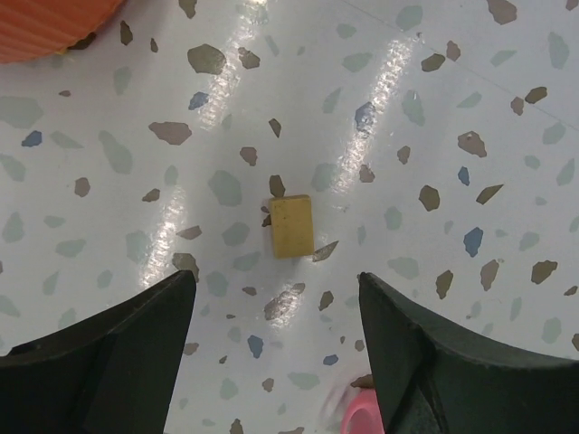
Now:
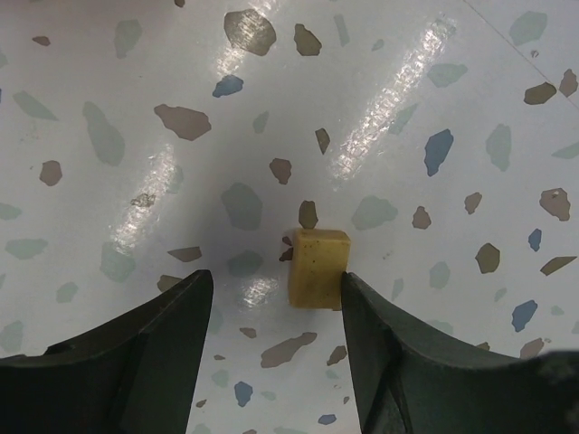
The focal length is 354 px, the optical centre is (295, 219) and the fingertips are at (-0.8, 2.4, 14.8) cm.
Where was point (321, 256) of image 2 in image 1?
[290, 214]
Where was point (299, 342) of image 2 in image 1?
[292, 293]
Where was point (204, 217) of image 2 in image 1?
[198, 201]
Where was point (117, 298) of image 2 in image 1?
[143, 279]
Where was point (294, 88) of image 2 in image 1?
[246, 93]
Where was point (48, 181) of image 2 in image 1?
[80, 193]
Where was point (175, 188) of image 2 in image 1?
[172, 183]
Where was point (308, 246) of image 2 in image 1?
[278, 206]
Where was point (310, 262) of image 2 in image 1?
[282, 219]
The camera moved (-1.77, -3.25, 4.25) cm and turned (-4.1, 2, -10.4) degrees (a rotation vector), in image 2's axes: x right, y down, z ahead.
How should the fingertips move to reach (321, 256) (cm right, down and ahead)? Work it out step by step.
Same point in image 1: (290, 214)
Lens distortion: small
Corrected for the turn = (290, 214) rotated by (4.1, -2, 10.4) degrees = (281, 187)
Parallax in y = 187 - 256 = -69 px
Pixels from centre = 187 - 219 = -32 px
Depth = (focal length × move down - pixels from centre × move ahead) / parallax = (354 × (-3.25) - (-32) × 4.25) / (-69) = (-1150.5 - (-136)) / (-69) = -1014.5 / (-69) = 14.7 cm
Right of the camera = (x - centre x) × depth / focal length = (321 - 295) × 14.7 / 354 = 1.1 cm
Down from the camera = (y - centre y) × depth / focal length = (256 - 219) × 14.7 / 354 = 1.5 cm
From the fingertips = (right, down, depth) - fingertips = (1.1, 1.5, 14.7) - (-0.8, 2.4, 14.8) = (1.9, -0.9, -0.1) cm
Would the fingertips close on that exact spot? maybe
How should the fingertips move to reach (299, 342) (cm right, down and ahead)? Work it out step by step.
Same point in image 1: (292, 293)
Lens distortion: small
Corrected for the turn = (292, 293) rotated by (4.1, -2, 10.4) degrees = (269, 264)
Parallax in y = 264 - 342 = -78 px
Pixels from centre = 264 - 219 = 45 px
Depth = (focal length × move down - pixels from centre × move ahead) / parallax = (354 × (-3.25) - 45 × 4.25) / (-78) = (-1150.5 - 191.25) / (-78) = -1341.75 / (-78) = 17.2 cm
Right of the camera = (x - centre x) × depth / focal length = (299 - 295) × 17.2 / 354 = 0.2 cm
Down from the camera = (y - centre y) × depth / focal length = (342 - 219) × 17.2 / 354 = 6.0 cm
From the fingertips = (right, down, depth) - fingertips = (0.2, 6.0, 17.2) - (-0.8, 2.4, 14.8) = (1.0, 3.6, 2.4) cm
Would the fingertips close on that exact spot? no
